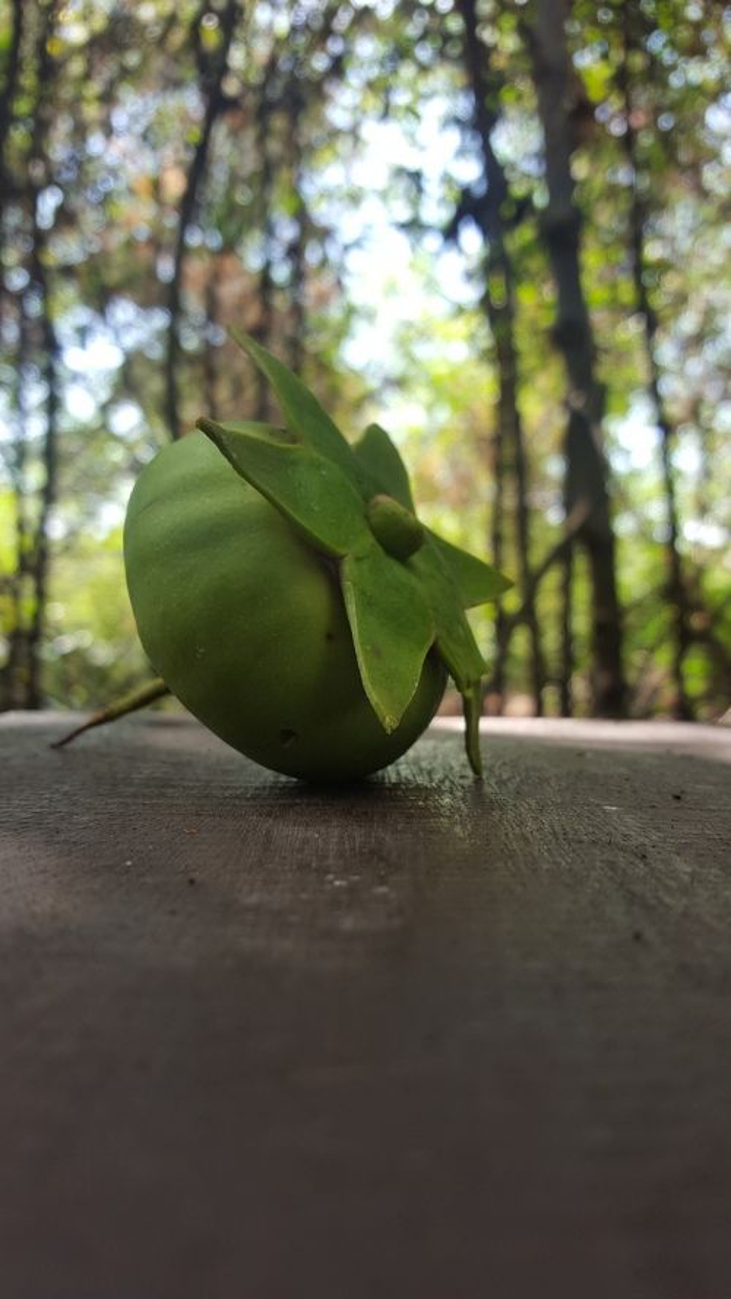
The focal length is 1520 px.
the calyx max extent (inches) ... 3
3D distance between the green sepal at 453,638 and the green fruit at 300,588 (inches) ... 1
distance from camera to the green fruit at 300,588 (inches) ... 8
